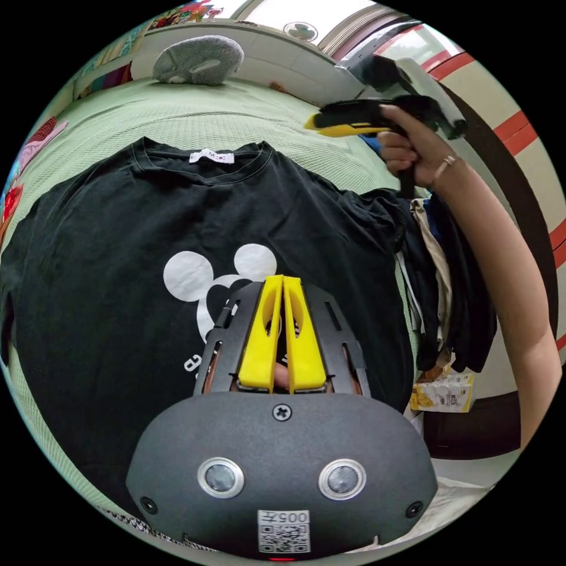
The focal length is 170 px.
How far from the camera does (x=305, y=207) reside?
25.1 centimetres

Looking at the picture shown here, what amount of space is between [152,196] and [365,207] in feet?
1.275

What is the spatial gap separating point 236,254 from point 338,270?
0.491 feet

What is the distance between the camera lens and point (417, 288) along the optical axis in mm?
306

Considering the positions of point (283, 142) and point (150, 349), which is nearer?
point (150, 349)

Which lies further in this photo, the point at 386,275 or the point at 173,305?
the point at 386,275

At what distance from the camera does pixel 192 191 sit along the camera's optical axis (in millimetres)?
162

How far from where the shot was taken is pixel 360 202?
1.075ft

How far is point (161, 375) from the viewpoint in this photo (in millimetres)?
112

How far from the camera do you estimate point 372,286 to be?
10.37 inches

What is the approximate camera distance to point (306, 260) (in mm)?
223

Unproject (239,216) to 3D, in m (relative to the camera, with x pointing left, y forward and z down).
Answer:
(0.057, 0.192, -0.089)

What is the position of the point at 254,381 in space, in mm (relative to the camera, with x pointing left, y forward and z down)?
(13, 63, 39)

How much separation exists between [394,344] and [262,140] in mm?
486

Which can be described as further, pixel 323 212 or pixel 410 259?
pixel 410 259

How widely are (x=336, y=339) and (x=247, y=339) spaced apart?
45 mm

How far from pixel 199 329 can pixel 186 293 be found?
0.037 m

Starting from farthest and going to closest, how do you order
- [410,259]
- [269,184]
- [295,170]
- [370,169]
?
1. [370,169]
2. [410,259]
3. [295,170]
4. [269,184]

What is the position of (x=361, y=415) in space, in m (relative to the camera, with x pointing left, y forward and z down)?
(-0.027, 0.045, 0.045)

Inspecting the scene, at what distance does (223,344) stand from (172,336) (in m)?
0.091

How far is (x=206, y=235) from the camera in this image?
16.6 centimetres

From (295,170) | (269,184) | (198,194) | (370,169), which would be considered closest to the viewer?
(198,194)

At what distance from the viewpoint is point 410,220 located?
30.0 centimetres
